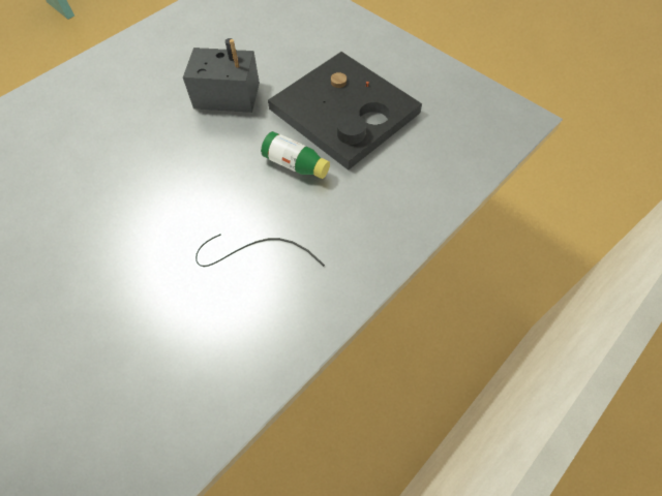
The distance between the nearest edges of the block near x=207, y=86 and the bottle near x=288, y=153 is 9.3 centimeters.
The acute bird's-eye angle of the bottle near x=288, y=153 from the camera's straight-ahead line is 59 degrees.
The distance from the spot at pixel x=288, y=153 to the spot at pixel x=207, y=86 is 20.2 centimeters.
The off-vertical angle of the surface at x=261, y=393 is 90 degrees.
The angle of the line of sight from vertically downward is 30 degrees.
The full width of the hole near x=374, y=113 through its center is 5.4 centimeters.
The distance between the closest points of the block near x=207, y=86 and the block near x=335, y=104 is 2.9 centimeters.
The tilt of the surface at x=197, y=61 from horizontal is 0 degrees.
